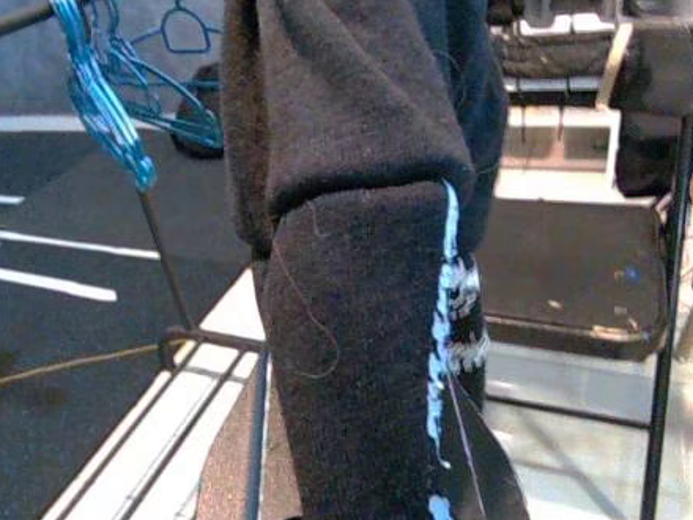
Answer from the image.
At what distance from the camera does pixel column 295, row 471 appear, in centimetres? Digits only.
7.1
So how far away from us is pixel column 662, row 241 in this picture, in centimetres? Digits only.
103.3
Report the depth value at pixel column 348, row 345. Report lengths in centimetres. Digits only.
7.1
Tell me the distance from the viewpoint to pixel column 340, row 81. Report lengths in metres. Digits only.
0.090
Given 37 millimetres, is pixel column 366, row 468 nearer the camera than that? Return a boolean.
False
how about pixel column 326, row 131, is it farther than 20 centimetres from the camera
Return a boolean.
False
